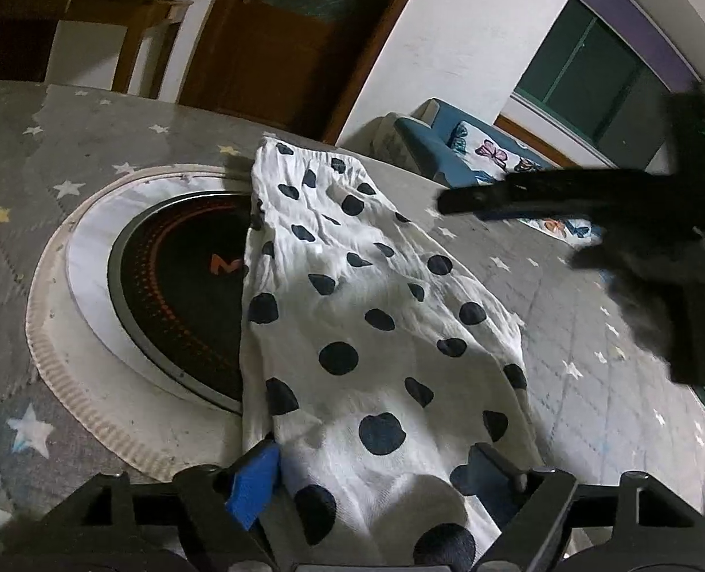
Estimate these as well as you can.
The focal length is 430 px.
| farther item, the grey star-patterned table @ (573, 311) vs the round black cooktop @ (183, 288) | grey star-patterned table |
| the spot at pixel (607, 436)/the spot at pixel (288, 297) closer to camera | spot at pixel (288, 297) |
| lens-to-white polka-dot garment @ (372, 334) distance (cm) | 25 |
